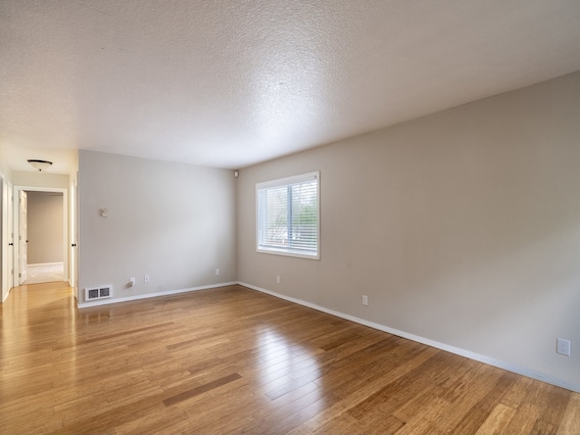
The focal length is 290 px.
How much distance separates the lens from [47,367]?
2.56 m

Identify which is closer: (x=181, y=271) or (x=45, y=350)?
(x=45, y=350)

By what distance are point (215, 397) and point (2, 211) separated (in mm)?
5252

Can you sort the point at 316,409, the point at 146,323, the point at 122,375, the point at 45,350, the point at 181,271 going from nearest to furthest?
the point at 316,409, the point at 122,375, the point at 45,350, the point at 146,323, the point at 181,271

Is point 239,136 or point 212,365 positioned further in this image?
point 239,136

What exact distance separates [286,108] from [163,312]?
3.39m

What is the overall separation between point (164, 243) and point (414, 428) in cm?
474

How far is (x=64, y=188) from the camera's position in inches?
252

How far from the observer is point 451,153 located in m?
3.08

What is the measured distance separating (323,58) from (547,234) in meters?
2.38

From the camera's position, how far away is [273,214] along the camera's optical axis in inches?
216

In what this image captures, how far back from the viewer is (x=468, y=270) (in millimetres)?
2959

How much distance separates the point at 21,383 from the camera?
2284 mm

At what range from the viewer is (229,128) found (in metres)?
3.56

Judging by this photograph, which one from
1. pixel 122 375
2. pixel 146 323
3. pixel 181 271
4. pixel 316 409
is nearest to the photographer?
pixel 316 409

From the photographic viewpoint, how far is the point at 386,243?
364 cm

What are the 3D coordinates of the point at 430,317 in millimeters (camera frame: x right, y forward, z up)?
(1537, 3214, -1095)

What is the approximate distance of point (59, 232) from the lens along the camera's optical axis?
926 cm

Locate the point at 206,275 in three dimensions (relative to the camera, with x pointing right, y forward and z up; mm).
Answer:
(-1736, 5838, -1193)

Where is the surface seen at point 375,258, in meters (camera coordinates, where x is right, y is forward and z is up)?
(1.10, 3.75, -0.53)

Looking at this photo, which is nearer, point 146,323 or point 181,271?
point 146,323

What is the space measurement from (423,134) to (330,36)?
191 cm

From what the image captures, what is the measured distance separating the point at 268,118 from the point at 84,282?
3.89 meters
